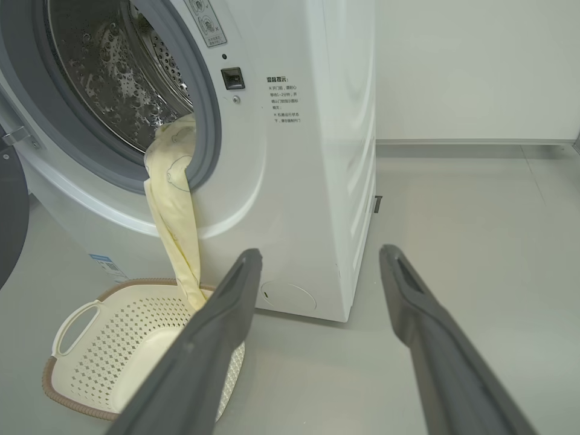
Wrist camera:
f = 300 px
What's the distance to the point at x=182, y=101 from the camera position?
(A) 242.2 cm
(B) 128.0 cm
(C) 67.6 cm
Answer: C
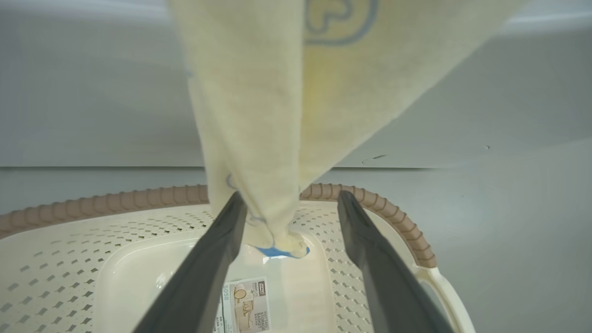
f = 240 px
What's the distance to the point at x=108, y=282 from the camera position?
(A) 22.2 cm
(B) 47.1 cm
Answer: A
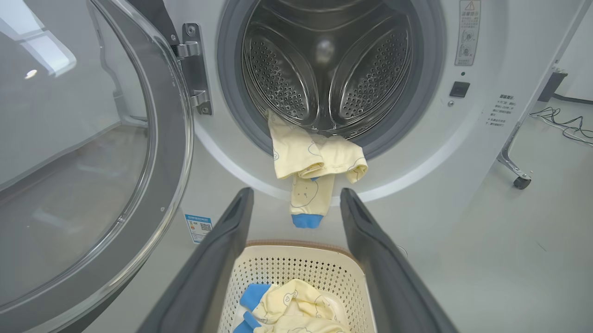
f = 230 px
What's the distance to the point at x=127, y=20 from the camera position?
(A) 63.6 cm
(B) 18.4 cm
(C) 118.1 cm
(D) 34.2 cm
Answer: B
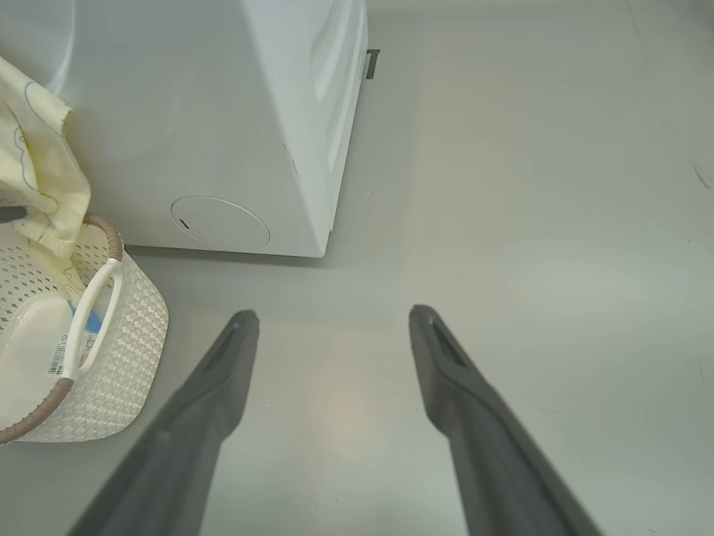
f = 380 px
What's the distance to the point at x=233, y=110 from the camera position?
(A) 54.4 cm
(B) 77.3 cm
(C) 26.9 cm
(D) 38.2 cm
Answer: C
